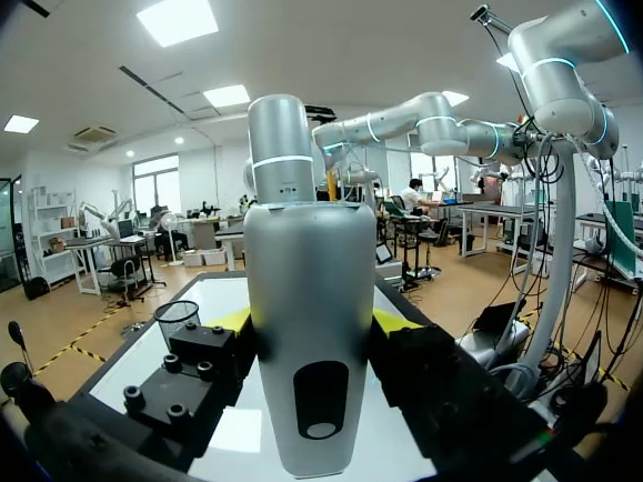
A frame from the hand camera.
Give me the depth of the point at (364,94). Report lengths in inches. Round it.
About 129 in from the camera.
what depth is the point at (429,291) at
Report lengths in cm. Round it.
It's 222 cm away.
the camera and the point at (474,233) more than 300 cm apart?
yes
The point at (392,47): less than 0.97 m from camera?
no
